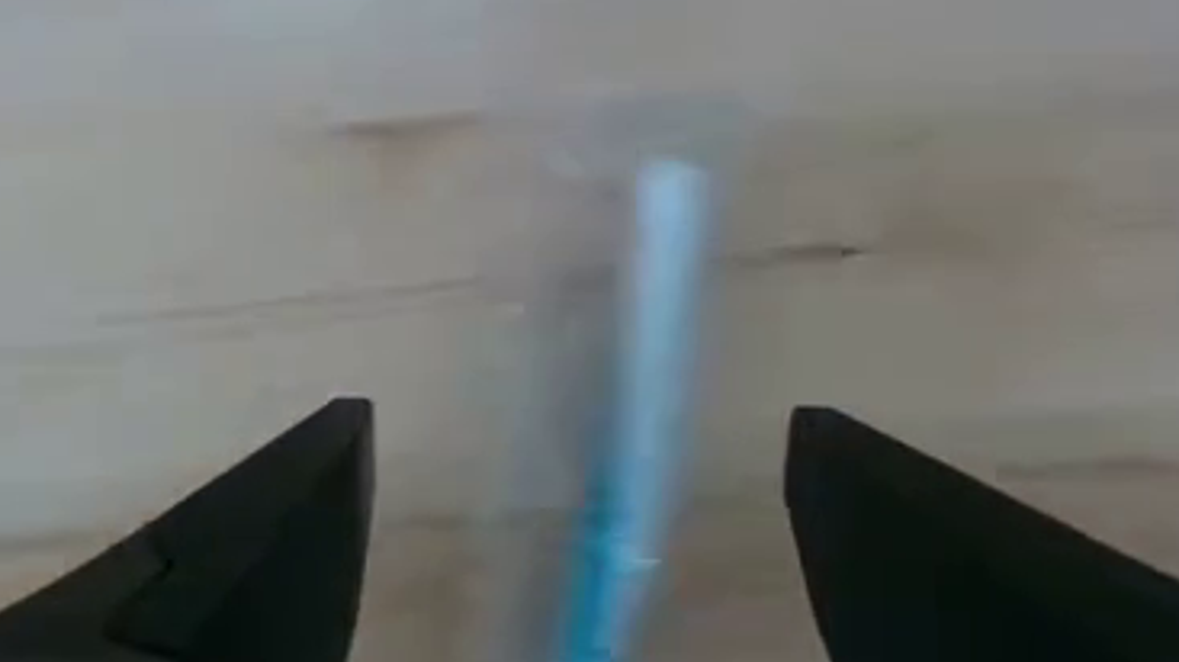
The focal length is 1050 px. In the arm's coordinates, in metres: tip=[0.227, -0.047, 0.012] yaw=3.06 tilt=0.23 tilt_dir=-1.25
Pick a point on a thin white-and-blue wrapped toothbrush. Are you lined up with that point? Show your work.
Thin white-and-blue wrapped toothbrush: at (618, 432)
Going straight down, the gripper lands at: (586, 379)
Gap right in the picture ≈ 0.004 m
Gap up in the picture ≈ -0.007 m
Picture right, in the arm's axes = (cos(yaw), sin(yaw)) = (cos(3.06), sin(3.06)) = (-0.997, 0.082)
Picture up, in the arm's axes = (-sin(yaw), cos(yaw)) = (-0.082, -0.997)
Move = gap right × picture right + gap up × picture up = 0.004 × (-0.997, 0.082) + (-0.007) × (-0.082, -0.997) = (-0.003, 0.007) m
Goal = tip + move = (0.227, -0.047) + (-0.003, 0.007) = (0.224, -0.040) m
Length of the move = √((-0.003)² + 0.007²) = 0.008 m
Lined up (within 0.02 m)? 0.008 < 0.02, so yes
